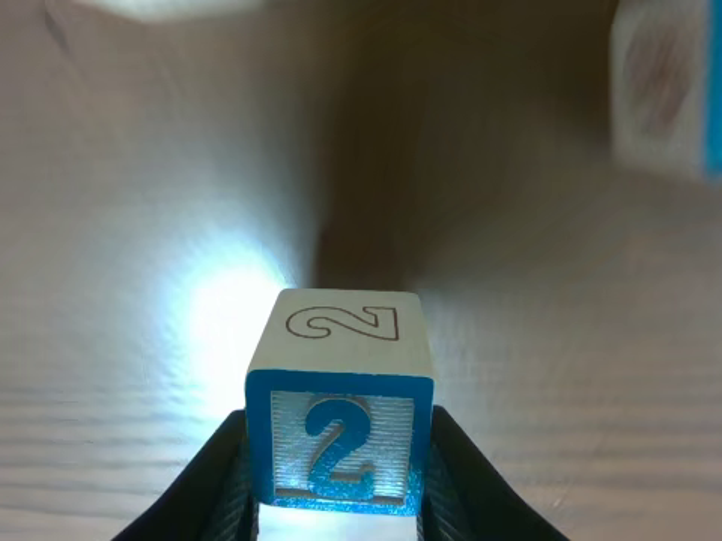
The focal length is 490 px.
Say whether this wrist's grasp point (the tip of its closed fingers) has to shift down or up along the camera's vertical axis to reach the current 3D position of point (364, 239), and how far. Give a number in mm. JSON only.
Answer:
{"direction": "up", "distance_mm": 42}

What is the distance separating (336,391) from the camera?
7.8 centimetres

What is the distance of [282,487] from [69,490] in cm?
10.6

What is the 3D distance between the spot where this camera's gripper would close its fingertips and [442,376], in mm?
46

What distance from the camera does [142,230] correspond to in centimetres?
11.8

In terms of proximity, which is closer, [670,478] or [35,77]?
[35,77]

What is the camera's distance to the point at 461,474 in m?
0.070

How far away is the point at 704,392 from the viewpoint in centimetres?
13.2

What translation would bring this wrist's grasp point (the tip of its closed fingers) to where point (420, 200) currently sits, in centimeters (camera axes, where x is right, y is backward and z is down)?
(2.0, -2.0, -5.1)

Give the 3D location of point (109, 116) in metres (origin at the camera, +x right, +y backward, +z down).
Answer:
(-0.058, -0.109, -0.036)

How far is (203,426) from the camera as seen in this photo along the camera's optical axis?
13.7 cm

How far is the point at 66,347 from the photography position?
129 mm

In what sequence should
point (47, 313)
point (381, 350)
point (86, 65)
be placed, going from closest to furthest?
point (381, 350) → point (86, 65) → point (47, 313)

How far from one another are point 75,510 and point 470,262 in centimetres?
14.4

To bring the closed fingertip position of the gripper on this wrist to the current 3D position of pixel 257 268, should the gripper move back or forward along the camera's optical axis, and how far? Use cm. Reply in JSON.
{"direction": "forward", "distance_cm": 2.6}

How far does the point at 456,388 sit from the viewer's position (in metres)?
0.132

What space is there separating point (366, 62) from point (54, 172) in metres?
0.078

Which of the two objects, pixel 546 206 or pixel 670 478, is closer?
pixel 546 206

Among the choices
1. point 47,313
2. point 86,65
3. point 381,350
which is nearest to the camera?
point 381,350

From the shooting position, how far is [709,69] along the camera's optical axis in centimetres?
7.7

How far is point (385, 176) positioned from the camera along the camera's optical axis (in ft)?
0.372

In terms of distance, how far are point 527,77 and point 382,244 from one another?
0.157 feet

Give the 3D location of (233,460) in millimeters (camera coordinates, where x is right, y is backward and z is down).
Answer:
(-20, -74, 29)

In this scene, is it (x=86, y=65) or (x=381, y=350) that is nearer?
(x=381, y=350)

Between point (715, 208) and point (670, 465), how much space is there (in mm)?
72

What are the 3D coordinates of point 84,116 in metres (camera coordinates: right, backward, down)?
(-0.064, -0.109, -0.036)

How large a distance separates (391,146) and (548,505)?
113mm
